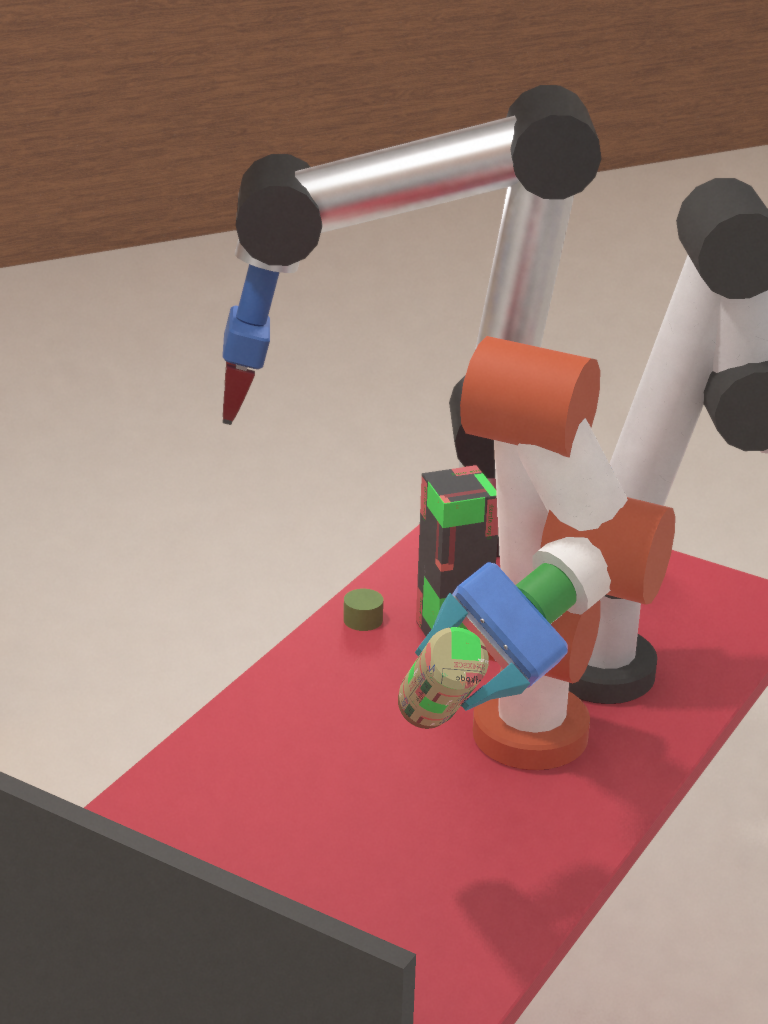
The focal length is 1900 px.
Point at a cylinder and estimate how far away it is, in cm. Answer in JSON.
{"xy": [363, 609], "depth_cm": 234.6}
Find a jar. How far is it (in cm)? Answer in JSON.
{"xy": [442, 677], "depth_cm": 175.3}
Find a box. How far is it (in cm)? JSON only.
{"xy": [453, 535], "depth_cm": 223.9}
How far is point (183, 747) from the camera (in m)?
2.147
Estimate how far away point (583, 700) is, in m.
2.244
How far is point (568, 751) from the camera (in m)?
2.123
